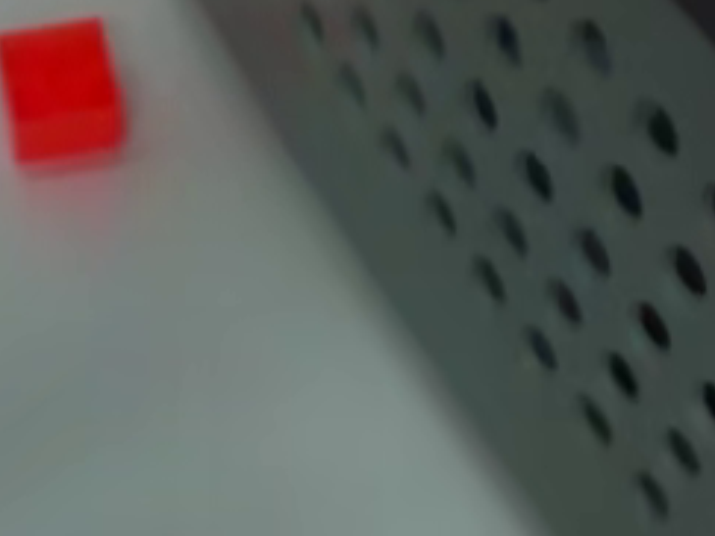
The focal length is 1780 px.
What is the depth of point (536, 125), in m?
0.178
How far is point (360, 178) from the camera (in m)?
0.222
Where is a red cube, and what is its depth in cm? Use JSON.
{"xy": [54, 92], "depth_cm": 24.5}
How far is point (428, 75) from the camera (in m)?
0.194
